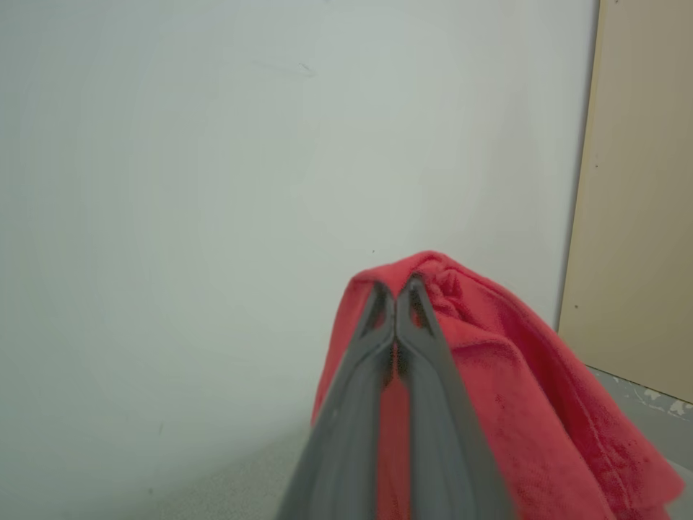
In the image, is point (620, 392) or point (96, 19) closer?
point (96, 19)

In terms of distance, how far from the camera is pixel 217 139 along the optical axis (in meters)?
0.524

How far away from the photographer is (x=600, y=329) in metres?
1.115

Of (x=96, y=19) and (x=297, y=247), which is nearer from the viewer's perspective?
(x=96, y=19)

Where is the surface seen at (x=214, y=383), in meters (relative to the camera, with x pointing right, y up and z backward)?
(-0.206, -0.193, -0.564)

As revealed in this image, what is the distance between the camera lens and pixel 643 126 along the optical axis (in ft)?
3.142

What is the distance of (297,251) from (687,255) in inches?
44.05

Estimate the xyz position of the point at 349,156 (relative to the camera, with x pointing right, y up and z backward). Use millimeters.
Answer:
(6, 188, -646)

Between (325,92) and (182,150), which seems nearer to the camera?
(182,150)

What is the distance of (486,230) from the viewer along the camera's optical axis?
0.905 m

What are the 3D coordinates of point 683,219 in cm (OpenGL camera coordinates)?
(98.7, 12.4, -89.2)

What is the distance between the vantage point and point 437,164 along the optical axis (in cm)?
76.8

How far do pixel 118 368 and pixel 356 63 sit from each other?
0.603 meters

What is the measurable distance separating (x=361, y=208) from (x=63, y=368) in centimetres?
49.7

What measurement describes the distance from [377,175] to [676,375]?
1.137 m

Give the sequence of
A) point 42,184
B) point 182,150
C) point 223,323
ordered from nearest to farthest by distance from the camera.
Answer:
1. point 42,184
2. point 182,150
3. point 223,323

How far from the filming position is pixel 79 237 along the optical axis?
1.481ft

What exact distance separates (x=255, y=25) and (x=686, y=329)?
1337 mm

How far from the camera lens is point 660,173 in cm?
93.3

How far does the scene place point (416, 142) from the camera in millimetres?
727

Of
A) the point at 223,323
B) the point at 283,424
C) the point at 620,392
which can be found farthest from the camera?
the point at 620,392

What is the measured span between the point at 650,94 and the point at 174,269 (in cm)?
132.7

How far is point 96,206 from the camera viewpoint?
0.457 m
